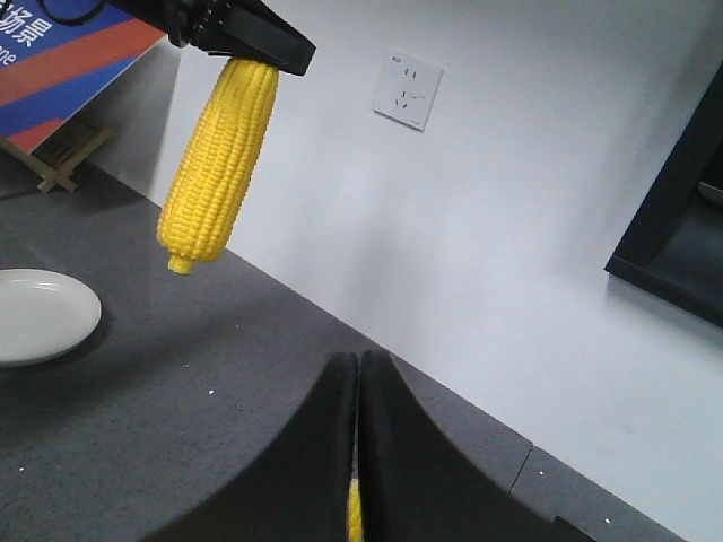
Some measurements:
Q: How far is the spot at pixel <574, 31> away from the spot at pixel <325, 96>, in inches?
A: 14.0
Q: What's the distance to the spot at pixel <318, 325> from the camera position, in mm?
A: 917
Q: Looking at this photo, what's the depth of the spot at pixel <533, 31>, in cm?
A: 67.1
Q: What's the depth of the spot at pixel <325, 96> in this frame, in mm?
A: 841
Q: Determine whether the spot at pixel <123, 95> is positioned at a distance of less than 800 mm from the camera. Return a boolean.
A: False
